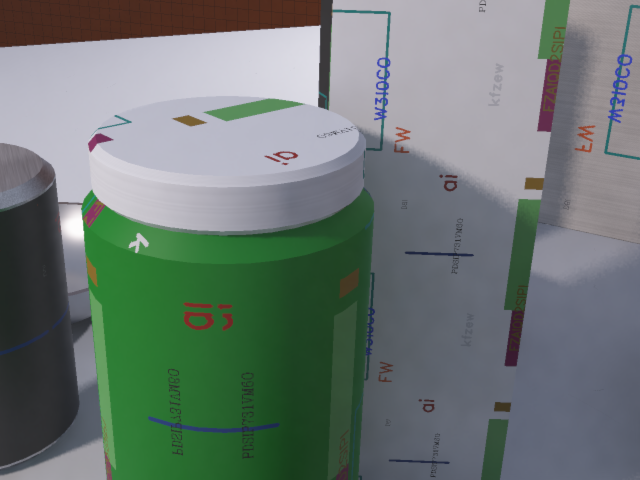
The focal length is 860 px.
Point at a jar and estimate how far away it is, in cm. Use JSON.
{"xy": [229, 289], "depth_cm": 20.4}
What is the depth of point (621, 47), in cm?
49.6
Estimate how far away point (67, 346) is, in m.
0.334
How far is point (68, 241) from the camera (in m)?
0.478
